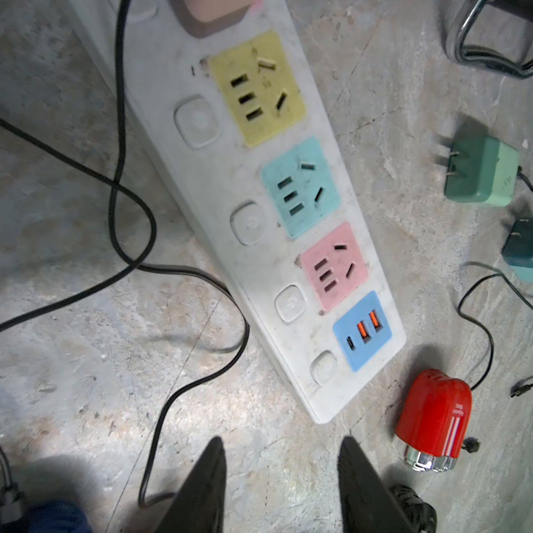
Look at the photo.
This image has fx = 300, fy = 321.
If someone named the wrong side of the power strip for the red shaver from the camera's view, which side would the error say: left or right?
left

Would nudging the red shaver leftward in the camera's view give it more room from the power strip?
no

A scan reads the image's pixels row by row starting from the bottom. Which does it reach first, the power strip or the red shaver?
the red shaver

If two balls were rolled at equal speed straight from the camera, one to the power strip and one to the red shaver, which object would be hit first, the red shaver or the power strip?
the power strip

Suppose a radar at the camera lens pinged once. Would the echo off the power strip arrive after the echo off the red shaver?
no

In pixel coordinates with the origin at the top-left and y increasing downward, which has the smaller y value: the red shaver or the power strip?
the power strip

